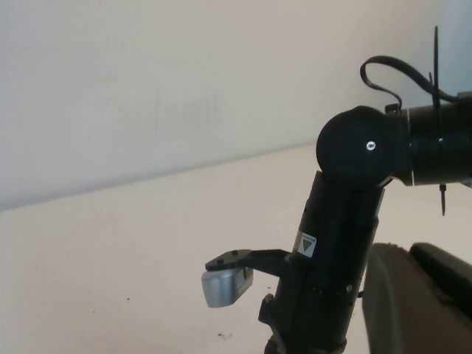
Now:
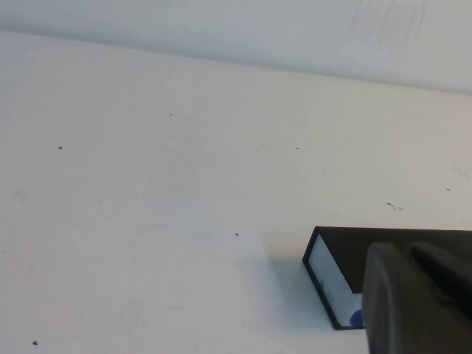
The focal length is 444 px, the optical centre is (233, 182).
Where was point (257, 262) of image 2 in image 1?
out of view
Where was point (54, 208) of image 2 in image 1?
out of view
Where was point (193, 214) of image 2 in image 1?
out of view
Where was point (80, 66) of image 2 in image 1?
out of view
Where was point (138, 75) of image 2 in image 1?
out of view
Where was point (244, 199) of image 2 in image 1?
out of view
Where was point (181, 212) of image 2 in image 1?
out of view
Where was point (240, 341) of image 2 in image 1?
out of view
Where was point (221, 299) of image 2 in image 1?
out of view
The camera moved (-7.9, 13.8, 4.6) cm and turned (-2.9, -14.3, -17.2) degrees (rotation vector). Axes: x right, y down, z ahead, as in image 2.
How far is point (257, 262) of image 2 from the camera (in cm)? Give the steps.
Match in image 1: out of view, so can't triangulate
Estimated depth ≈ 32.4 cm
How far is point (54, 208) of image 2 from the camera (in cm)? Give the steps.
Match in image 1: out of view, so can't triangulate
Estimated depth ≈ 33.5 cm
